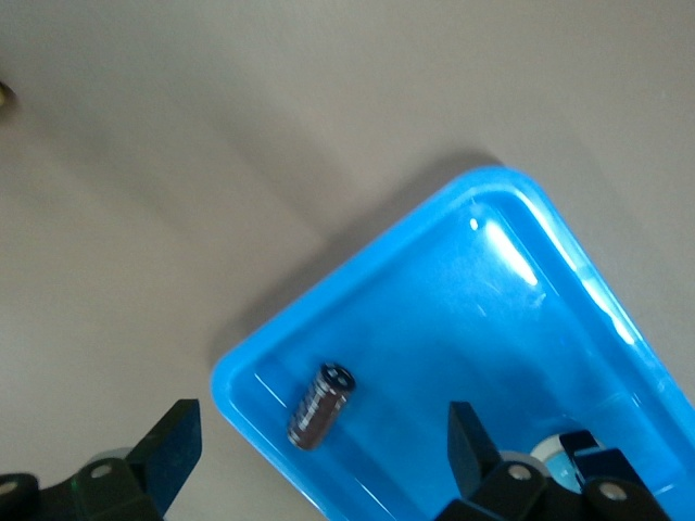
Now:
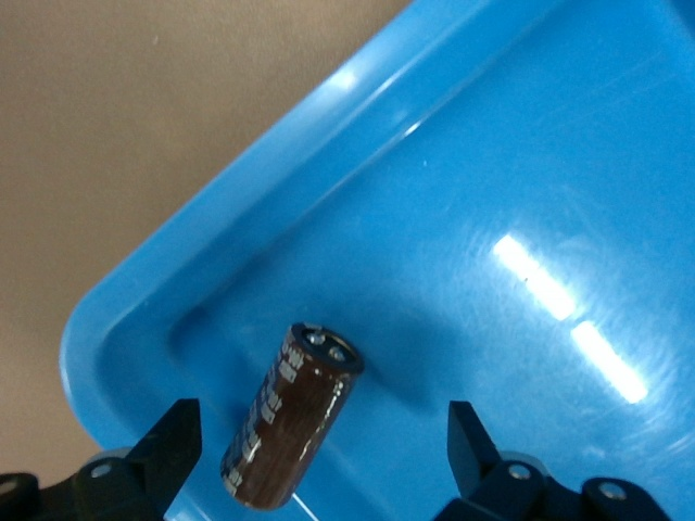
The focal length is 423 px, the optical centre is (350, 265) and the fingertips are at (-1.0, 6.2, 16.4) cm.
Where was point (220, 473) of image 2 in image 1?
[286, 433]
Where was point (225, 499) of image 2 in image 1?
[288, 445]
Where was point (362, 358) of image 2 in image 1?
[354, 380]
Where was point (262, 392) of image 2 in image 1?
[306, 398]
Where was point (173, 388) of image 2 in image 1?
[261, 394]
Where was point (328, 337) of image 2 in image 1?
[338, 370]
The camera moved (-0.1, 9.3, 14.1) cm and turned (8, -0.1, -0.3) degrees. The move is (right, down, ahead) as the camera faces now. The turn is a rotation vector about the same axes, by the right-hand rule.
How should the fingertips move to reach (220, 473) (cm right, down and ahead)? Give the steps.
In image 1: (286, 433)
Lens distortion: small
Corrected for the turn = (286, 433) rotated by (-8, 0.1, 0.3) degrees = (281, 505)
Shift in x = 281 − 220 = 61 px
Pixels from centre = 281 − 350 = -69 px
Depth = (focal length × move right − pixels from centre × move ahead) ÷ shift = (423 × (-0.1) − (-69) × 14.1) ÷ 61 = (-42.3 − (-972.9)) ÷ 61 = 930.6 ÷ 61 = 15.3 cm
Right of the camera = (x − centre x) × depth ÷ focal length = (220 − 350) × 15.3 ÷ 423 = -4.7 cm
Down from the camera = (y − centre y) × depth ÷ focal length = (473 − 265) × 15.3 ÷ 423 = 7.5 cm
From the fingertips = (right, down, depth) − fingertips = (-4.7, 7.5, 15.3) − (-1.0, 6.2, 16.4) = (-3.7, 1.3, -1.1) cm
Between the fingers? maybe
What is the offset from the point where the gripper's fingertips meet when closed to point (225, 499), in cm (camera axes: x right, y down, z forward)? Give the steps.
In image 1: (288, 445)
Lens distortion: small
Corrected for the turn = (288, 445) rotated by (-8, 0.1, 0.3) degrees = (283, 519)
Shift in x = 283 − 225 = 58 px
Pixels from centre = 283 − 350 = -67 px
Depth = (focal length × move right − pixels from centre × move ahead) ÷ shift = (423 × (-0.1) − (-67) × 14.1) ÷ 58 = (-42.3 − (-944.7)) ÷ 58 = 902.4 ÷ 58 = 15.6 cm
Right of the camera ≈ -4.7 cm
Down from the camera ≈ 8.8 cm
From the fingertips = (right, down, depth) − fingertips = (-4.7, 8.8, 15.6) − (-1.0, 6.2, 16.4) = (-3.7, 2.6, -0.8) cm
Between the fingers? no
